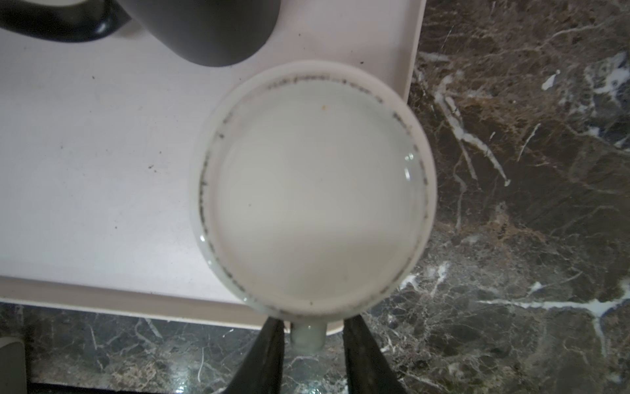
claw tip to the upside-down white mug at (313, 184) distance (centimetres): 6
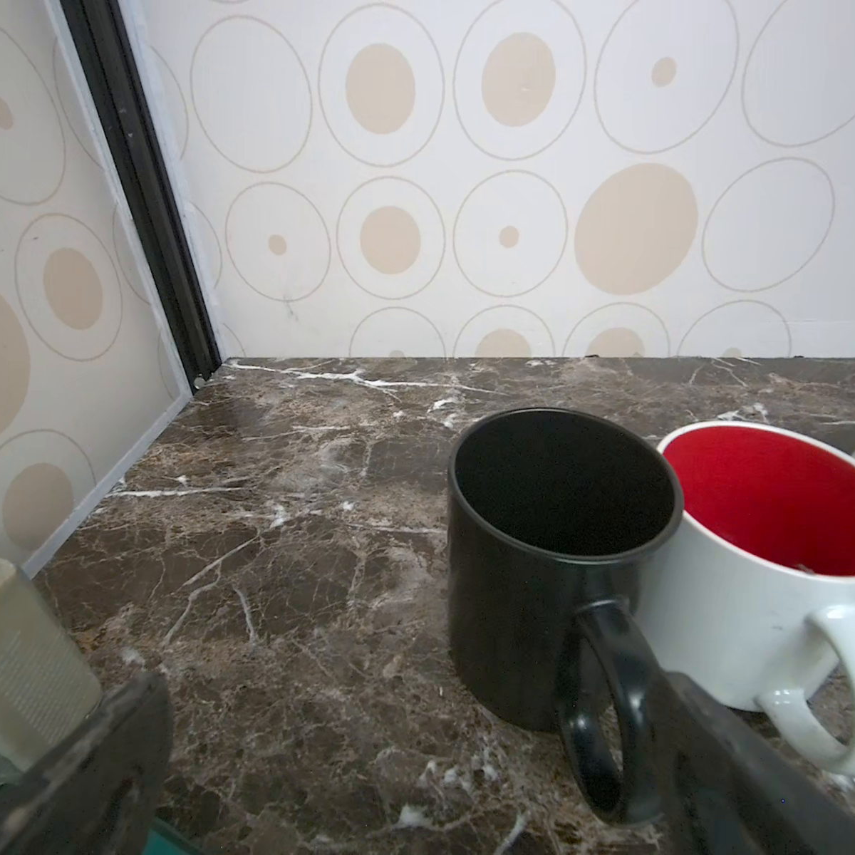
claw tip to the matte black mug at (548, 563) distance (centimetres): 7
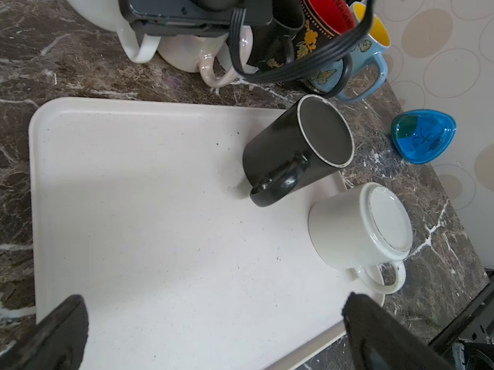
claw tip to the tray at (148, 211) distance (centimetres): 17
